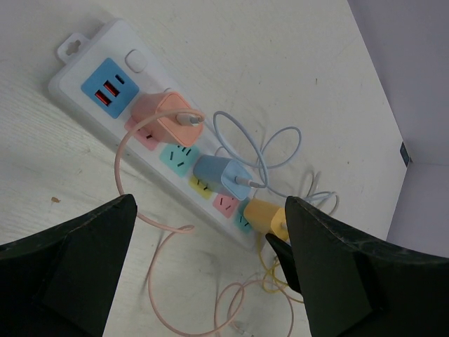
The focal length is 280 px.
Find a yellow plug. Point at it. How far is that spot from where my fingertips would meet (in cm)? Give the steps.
Where the fingertips would meet: at (209, 202), depth ~ 14.9 cm
Yellow plug: at (265, 217), depth ~ 29.8 cm
Ahead = object depth - fingertip depth = 29.8 - 14.9 = 14.9 cm
Right of the fingertips ~ 5.5 cm
Down from the fingertips ~ 3.3 cm
Distance = sqrt(ahead**2 + right**2 + down**2) = sqrt(14.9**2 + 5.5**2 + 3.3**2) = 16.2 cm
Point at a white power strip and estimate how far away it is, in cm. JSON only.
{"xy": [116, 41], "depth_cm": 21.8}
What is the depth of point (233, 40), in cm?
32.5
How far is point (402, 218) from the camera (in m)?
0.84
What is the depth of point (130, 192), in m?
0.27
